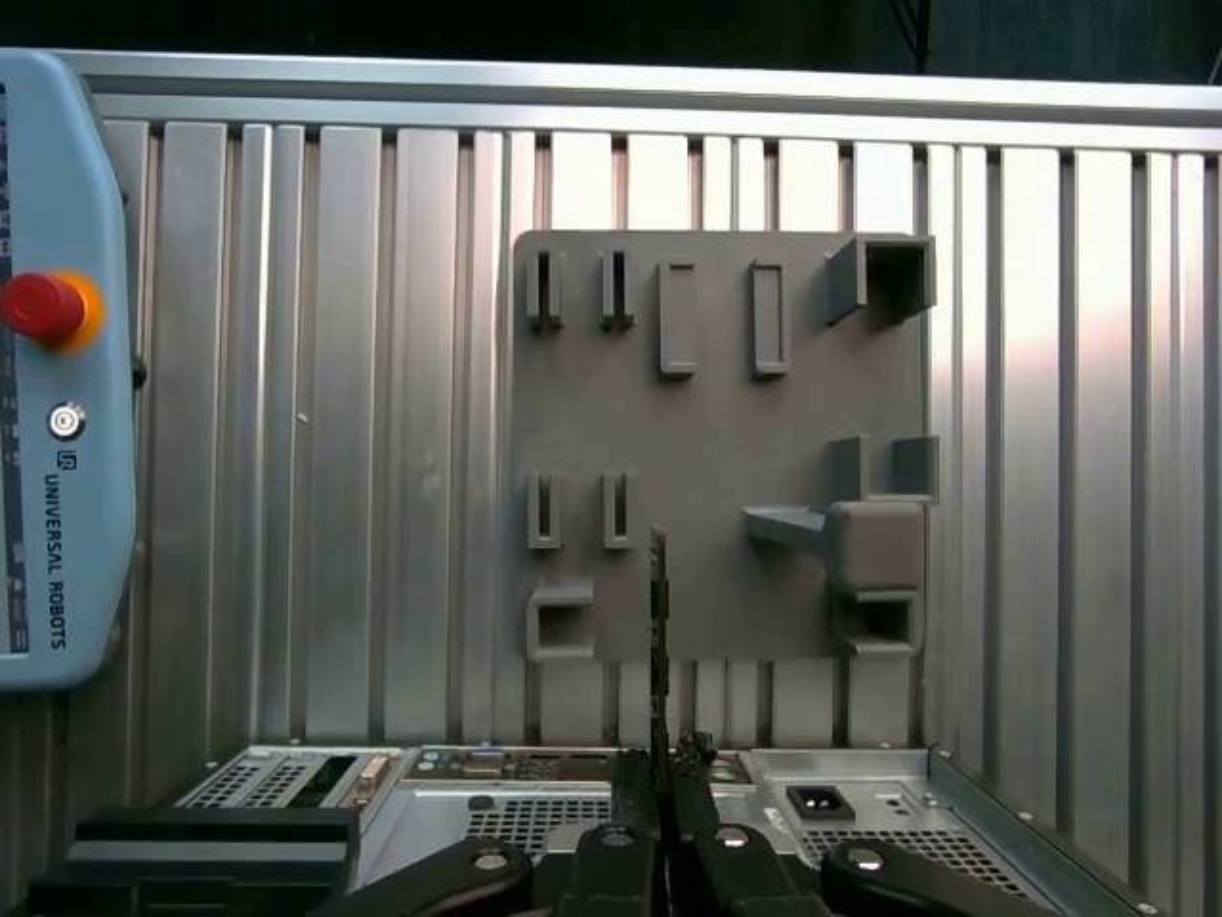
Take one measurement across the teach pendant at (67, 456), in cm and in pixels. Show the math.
True size ≈ 28.2 cm
Opposite edges: (67, 67), (67, 686)
Size in pixels = 686 - 67 = 619 px
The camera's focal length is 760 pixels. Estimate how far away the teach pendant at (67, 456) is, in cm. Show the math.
Depth = focal length × true size / size in pixels = 760 × 28.2 / 619 = 34.6 cm
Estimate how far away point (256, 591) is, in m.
0.378
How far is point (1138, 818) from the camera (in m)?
0.390
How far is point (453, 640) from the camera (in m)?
0.381
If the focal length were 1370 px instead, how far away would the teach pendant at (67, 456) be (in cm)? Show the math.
Depth = focal length × true size / size in pixels = 1370 × 28.2 / 619 = 62.4 cm
